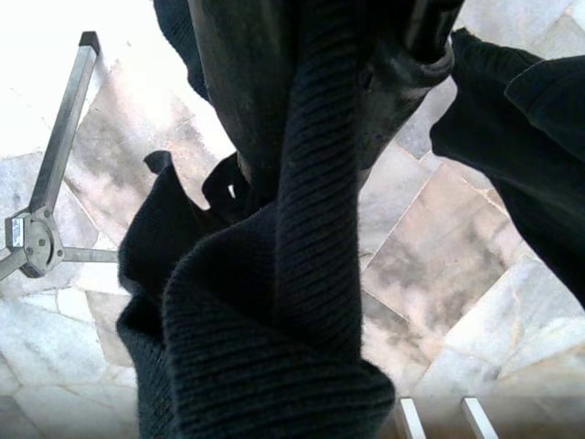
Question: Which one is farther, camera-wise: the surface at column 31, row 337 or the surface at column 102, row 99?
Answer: In terms of distance to the camera, between the surface at column 31, row 337 and the surface at column 102, row 99 the larger belongs to the surface at column 31, row 337.

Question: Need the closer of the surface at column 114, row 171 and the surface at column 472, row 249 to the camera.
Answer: Between the surface at column 114, row 171 and the surface at column 472, row 249, the one more in the foreground is the surface at column 114, row 171.

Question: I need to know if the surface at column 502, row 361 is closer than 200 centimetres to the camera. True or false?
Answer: True

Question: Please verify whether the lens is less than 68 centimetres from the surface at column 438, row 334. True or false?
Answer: False

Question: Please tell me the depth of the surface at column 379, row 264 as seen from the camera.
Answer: The surface at column 379, row 264 appears at a camera distance of 88.4 centimetres.

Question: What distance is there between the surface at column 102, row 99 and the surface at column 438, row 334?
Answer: The straight-line distance between the surface at column 102, row 99 and the surface at column 438, row 334 is 97.0 centimetres.

